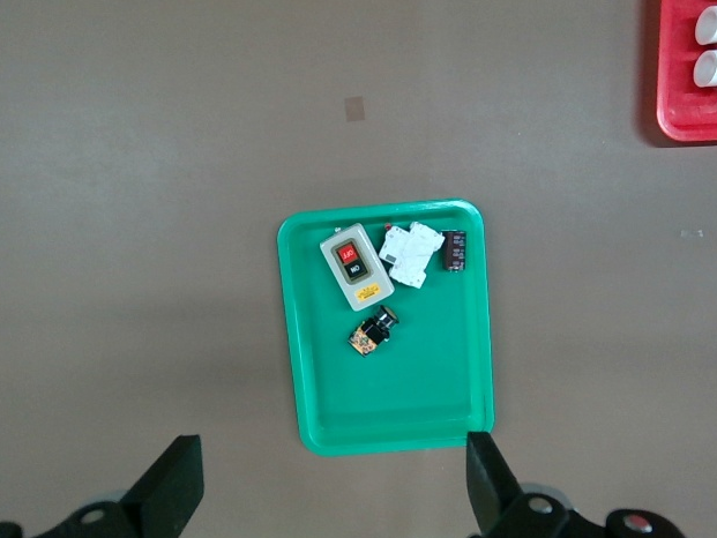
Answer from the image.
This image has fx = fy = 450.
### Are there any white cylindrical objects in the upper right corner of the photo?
Yes, two white cylindrical objects are partly visible there.

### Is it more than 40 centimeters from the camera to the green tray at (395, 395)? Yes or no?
Yes

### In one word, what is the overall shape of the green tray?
Rectangular

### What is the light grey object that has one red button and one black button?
A push-button switch box

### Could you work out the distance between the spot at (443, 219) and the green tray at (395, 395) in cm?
About 25.2 centimeters

